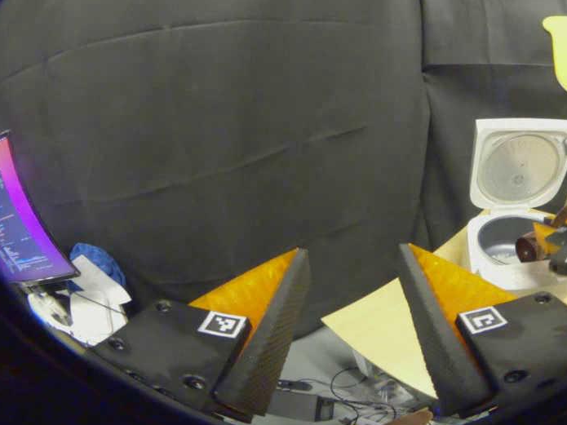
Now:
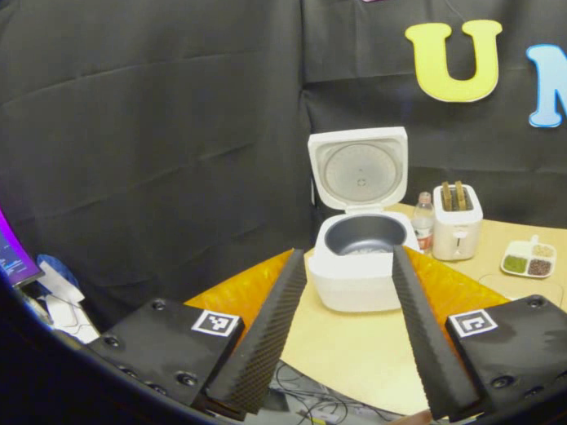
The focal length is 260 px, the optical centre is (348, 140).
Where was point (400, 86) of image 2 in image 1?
[532, 79]
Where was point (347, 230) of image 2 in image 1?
[494, 232]
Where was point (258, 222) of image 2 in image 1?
[362, 217]
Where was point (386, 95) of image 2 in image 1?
[517, 86]
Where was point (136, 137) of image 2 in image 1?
[234, 107]
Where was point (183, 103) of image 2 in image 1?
[298, 71]
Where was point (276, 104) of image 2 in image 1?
[398, 86]
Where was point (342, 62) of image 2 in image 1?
[470, 46]
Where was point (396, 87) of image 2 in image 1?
[527, 80]
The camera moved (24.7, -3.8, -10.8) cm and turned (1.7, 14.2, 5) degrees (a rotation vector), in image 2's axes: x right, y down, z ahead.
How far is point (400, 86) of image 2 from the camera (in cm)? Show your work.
Match in image 1: (532, 79)
Lens distortion: too large to triangulate
Estimated depth ≈ 100.9 cm
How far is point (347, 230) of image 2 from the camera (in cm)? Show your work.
Match in image 1: (494, 232)
Lens distortion: too large to triangulate
Estimated depth ≈ 73.1 cm
